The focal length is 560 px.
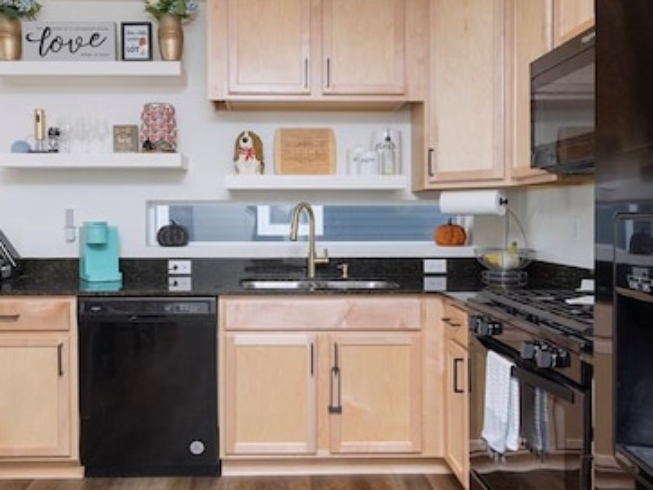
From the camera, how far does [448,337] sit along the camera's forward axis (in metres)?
2.64

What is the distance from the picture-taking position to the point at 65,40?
287cm

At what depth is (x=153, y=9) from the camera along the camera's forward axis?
2.73 metres

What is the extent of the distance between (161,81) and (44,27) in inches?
27.9

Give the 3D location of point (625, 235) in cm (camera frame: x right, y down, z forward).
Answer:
(45, -2, 95)

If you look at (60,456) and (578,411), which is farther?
(60,456)

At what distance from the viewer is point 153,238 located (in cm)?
310

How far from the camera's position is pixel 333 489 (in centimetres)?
262

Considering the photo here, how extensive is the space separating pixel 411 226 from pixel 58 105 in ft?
7.02

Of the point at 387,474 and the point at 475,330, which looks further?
the point at 387,474

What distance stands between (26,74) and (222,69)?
1055 mm

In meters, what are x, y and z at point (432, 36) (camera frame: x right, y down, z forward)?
(0.52, -1.05, 2.89)

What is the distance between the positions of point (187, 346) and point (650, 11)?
2177 mm

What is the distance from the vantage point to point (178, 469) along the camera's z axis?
2591 millimetres

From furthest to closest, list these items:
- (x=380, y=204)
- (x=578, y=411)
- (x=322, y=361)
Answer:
1. (x=380, y=204)
2. (x=322, y=361)
3. (x=578, y=411)

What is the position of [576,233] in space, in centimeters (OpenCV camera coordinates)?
(109, -6, 270)

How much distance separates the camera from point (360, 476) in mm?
2761

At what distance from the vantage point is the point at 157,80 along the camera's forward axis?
9.79 feet

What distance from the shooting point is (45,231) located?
9.79ft

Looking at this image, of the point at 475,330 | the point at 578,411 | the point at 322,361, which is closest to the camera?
the point at 578,411

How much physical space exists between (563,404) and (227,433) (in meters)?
1.53

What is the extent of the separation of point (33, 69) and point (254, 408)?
2.06 m

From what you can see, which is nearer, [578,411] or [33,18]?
[578,411]
